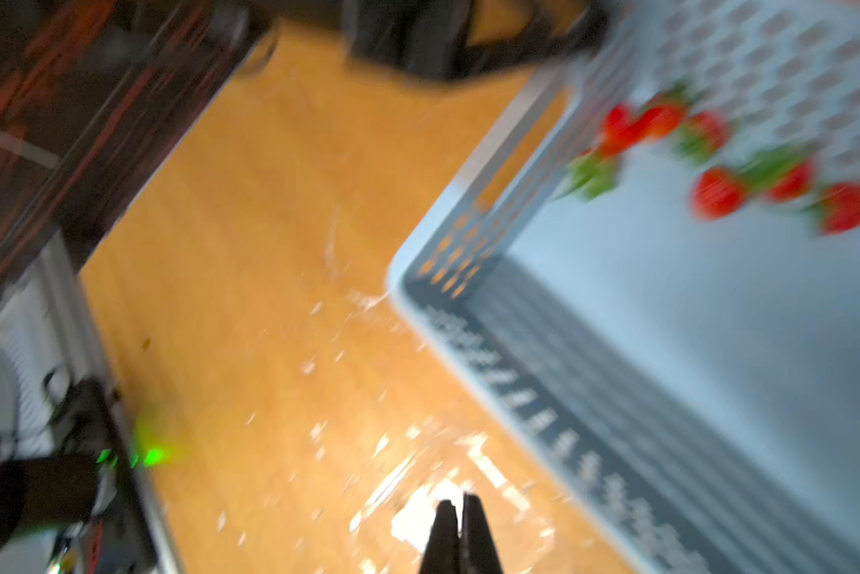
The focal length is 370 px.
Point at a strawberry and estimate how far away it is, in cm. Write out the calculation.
Position in the image: (722, 190)
Edges: (700, 178), (733, 212)
Span in pixels = sqrt((733 - 700)^2 + (212 - 178)^2) = 47 px
Real span: about 2.6 cm
Depth = focal length * real span / span in pixels = 370 * 2.6 / 47 = 20.5 cm
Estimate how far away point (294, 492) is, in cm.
29.3
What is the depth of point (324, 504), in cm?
28.1
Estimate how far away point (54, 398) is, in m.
0.405
